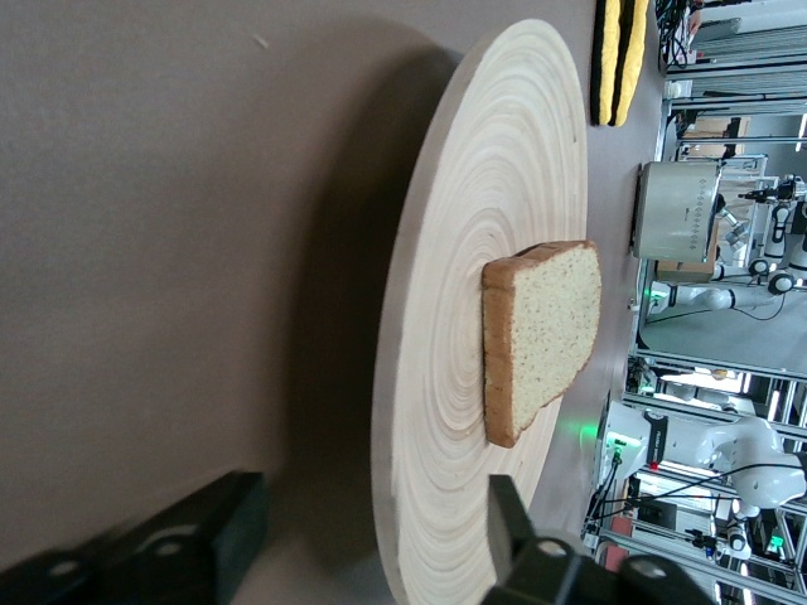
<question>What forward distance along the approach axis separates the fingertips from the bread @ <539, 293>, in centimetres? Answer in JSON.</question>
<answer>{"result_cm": 13.9}</answer>
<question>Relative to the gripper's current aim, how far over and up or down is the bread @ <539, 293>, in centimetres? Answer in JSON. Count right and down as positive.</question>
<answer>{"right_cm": 9.0, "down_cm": -5.9}</answer>
